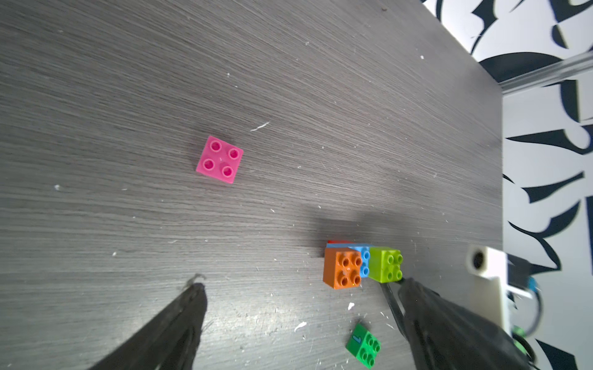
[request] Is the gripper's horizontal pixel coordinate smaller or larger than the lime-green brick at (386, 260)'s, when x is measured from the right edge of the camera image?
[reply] Larger
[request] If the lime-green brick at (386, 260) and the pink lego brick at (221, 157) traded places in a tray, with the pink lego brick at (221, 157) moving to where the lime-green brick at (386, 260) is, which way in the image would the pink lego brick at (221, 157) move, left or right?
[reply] Right
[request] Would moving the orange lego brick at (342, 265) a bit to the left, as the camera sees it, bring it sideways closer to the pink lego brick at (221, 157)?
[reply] Yes
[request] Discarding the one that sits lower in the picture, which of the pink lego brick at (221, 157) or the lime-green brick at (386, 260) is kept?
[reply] The pink lego brick
